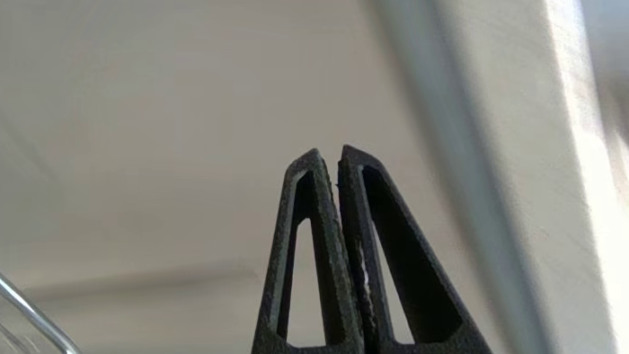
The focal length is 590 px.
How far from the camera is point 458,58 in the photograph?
0.24m

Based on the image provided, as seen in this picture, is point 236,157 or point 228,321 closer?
point 236,157

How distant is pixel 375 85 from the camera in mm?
291

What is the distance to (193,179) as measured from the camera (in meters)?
0.37

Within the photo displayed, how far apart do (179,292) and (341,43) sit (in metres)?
0.27

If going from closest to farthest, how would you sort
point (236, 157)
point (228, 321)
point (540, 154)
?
point (540, 154) < point (236, 157) < point (228, 321)

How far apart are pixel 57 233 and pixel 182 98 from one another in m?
0.19

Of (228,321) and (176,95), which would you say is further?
(228,321)

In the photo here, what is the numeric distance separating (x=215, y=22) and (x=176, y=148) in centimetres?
9.5

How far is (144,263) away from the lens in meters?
0.45

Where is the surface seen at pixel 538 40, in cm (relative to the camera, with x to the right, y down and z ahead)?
(7.9, -4.9, 21.9)

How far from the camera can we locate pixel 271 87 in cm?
30.6

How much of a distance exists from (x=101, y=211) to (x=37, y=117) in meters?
0.09

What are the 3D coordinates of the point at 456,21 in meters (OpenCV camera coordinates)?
(0.052, -0.059, 0.229)

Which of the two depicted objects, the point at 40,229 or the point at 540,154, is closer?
the point at 540,154

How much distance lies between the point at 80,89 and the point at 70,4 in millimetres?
55

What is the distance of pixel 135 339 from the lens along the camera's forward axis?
0.54 meters

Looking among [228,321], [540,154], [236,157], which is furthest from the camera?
[228,321]

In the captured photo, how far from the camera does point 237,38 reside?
28.8 cm

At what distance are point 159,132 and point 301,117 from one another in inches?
3.51

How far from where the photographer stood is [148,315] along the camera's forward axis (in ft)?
1.64

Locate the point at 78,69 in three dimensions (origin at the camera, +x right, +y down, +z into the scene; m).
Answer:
(-0.133, -0.059, 0.321)

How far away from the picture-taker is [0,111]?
1.165 ft
